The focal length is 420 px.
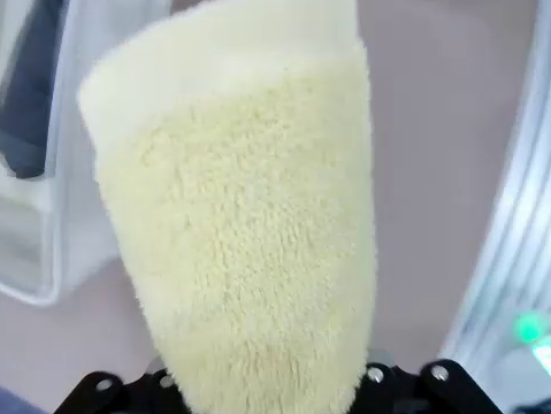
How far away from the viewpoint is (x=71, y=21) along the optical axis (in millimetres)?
217

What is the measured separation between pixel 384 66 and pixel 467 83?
2.87 inches

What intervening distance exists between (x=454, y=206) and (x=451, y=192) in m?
0.01

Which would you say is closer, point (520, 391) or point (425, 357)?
point (425, 357)

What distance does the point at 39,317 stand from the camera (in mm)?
452

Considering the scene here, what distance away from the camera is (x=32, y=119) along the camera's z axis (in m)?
0.30

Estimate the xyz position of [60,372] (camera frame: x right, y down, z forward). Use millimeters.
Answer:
(-282, 217, 469)

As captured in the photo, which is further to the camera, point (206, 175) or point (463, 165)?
point (463, 165)

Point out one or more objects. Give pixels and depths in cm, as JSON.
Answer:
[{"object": "yellow towel", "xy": [243, 240], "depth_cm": 8.1}, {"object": "dark grey towel", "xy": [32, 79], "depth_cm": 29.4}]

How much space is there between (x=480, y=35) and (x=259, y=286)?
327mm

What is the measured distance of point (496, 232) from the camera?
47.7cm

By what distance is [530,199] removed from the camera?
1.504 feet

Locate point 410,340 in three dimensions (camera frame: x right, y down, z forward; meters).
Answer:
(0.131, 0.129, 0.377)

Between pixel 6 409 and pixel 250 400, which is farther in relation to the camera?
pixel 6 409

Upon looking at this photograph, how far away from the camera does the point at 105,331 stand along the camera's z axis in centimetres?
43.5

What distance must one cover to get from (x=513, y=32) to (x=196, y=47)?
0.34 meters

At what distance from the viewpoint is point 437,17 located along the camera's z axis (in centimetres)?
30.8

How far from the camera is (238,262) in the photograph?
0.08 m
